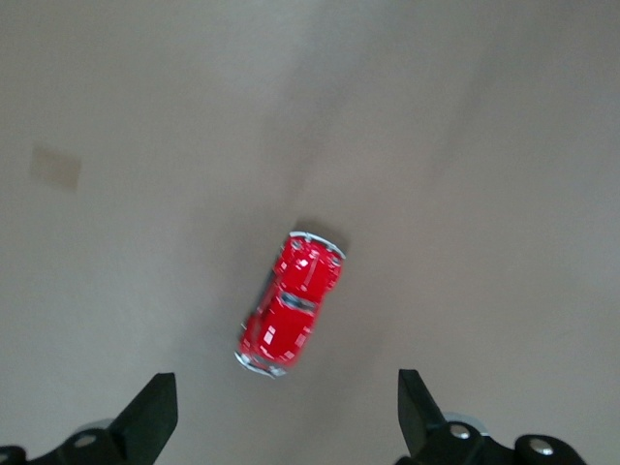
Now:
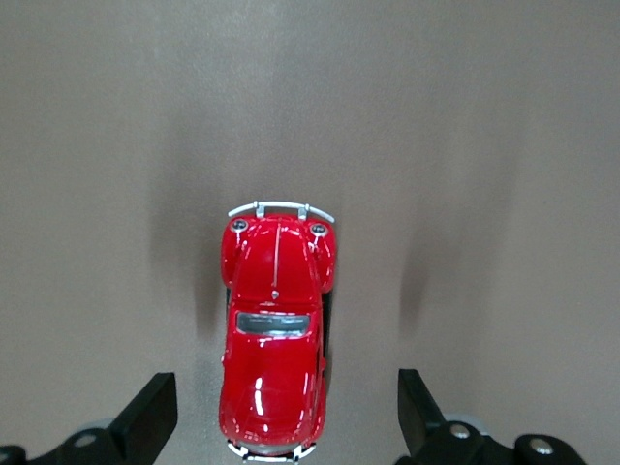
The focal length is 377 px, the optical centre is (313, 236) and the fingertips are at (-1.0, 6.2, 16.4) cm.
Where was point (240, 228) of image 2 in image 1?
[296, 246]
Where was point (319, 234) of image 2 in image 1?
[335, 264]
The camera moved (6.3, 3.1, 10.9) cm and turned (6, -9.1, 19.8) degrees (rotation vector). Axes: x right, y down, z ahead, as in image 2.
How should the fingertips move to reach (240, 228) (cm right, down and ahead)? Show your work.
Same point in image 1: (296, 246)
Lens distortion: small
With the camera's turn undone = (296, 246) rotated by (-6, 9.1, -19.8) degrees = (366, 280)
Shift in x = 366 - 240 = 126 px
Pixels from centre = 366 - 313 = 53 px
Depth = (focal length × move right - pixels from centre × move ahead) / shift = (377 × 6.3 - 53 × 10.9) / 126 = (2375.1 - 577.7) / 126 = 1797.4 / 126 = 14.3 cm
Right of the camera = (x - centre x) × depth / focal length = (240 - 313) × 14.3 / 377 = -2.8 cm
Down from the camera = (y - centre y) × depth / focal length = (228 - 236) × 14.3 / 377 = -0.3 cm
From the fingertips = (right, down, depth) - fingertips = (-2.8, -0.3, 14.3) - (-1.0, 6.2, 16.4) = (-1.8, -6.5, -2.1) cm
Between the fingers? no
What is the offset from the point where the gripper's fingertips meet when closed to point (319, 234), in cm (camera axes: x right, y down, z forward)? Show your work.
Same point in image 1: (335, 264)
Lens distortion: small
With the camera's turn undone = (335, 264) rotated by (-6, 9.1, -19.8) degrees = (411, 285)
Shift in x = 411 - 319 = 92 px
Pixels from centre = 411 - 313 = 98 px
Depth = (focal length × move right - pixels from centre × move ahead) / shift = (377 × 6.3 - 98 × 10.9) / 92 = (2375.1 - 1068.2) / 92 = 1306.9 / 92 = 14.2 cm
Right of the camera = (x - centre x) × depth / focal length = (319 - 313) × 14.2 / 377 = 0.2 cm
Down from the camera = (y - centre y) × depth / focal length = (234 - 236) × 14.2 / 377 = -0.1 cm
From the fingertips = (right, down, depth) - fingertips = (0.2, -0.1, 14.2) - (-1.0, 6.2, 16.4) = (1.2, -6.3, -2.2) cm
Between the fingers? no
